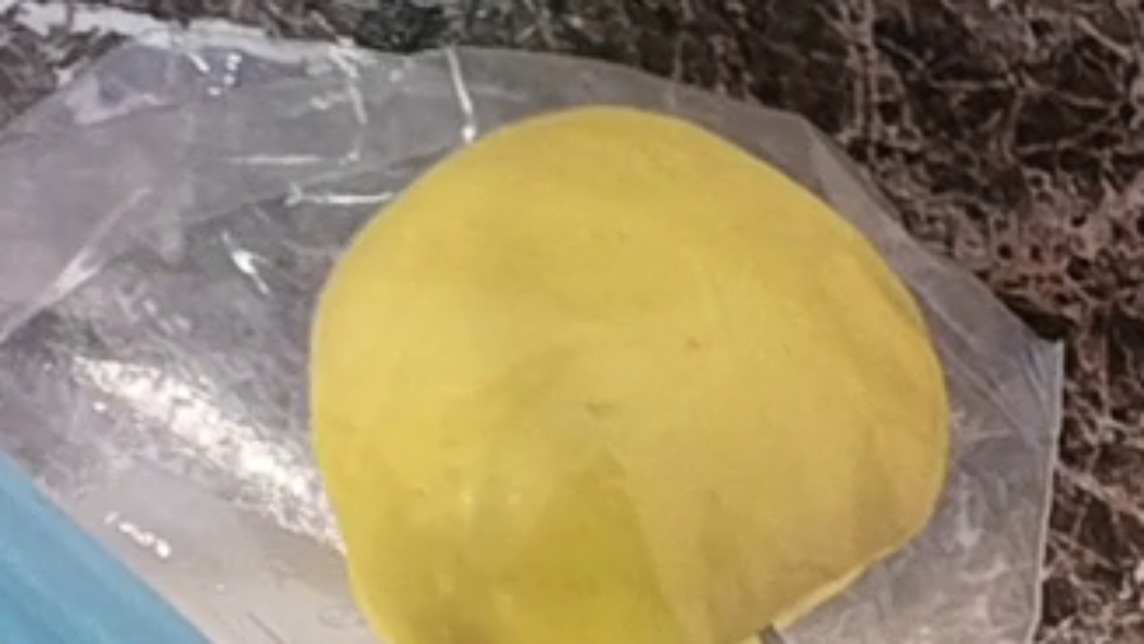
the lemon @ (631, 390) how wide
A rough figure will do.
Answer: 7 cm wide.
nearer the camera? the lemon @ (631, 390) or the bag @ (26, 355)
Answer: The lemon is nearer the lens.
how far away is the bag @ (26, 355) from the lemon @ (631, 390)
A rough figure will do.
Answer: Looks like 15 cm.
